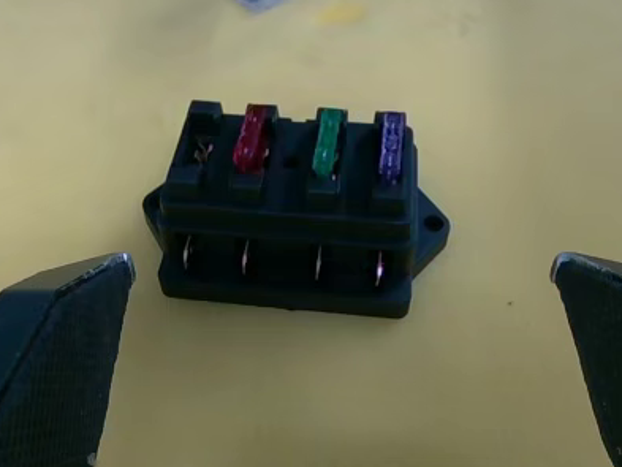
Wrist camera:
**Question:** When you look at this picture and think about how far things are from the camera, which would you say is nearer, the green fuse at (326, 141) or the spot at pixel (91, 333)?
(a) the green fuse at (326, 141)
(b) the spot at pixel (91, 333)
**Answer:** (b)

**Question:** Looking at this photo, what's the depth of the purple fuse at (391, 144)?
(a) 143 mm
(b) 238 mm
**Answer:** (a)

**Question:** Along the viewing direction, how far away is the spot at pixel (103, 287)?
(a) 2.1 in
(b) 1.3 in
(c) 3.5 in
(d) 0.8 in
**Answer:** (c)

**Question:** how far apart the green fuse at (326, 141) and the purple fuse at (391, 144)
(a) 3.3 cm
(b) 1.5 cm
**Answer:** (b)

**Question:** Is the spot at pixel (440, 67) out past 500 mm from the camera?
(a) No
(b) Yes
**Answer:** (a)

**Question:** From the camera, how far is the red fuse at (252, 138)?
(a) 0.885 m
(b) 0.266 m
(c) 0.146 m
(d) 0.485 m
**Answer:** (c)

